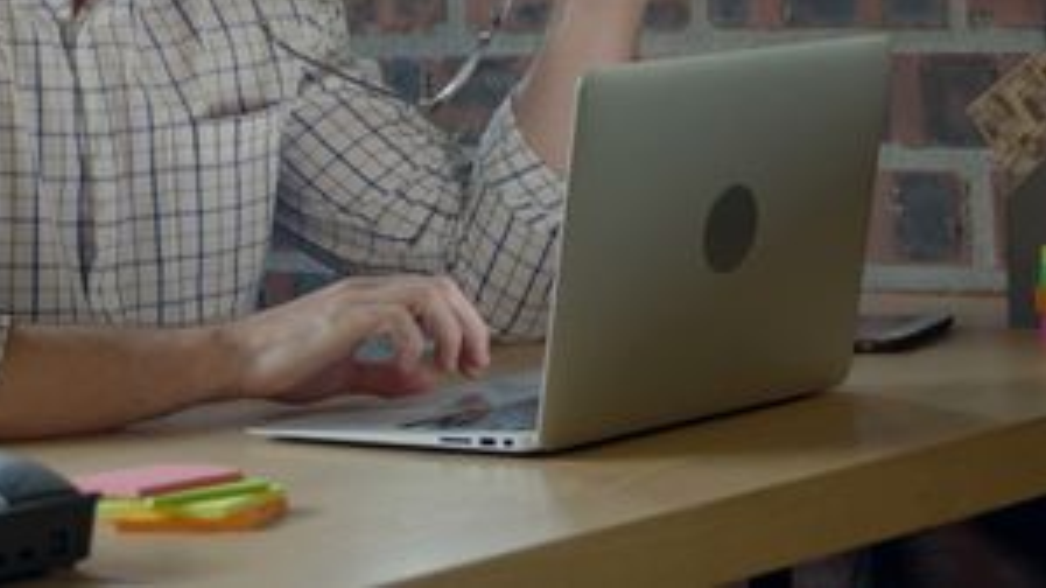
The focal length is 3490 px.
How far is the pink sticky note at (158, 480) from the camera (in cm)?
186.6
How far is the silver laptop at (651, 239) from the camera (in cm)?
205.3
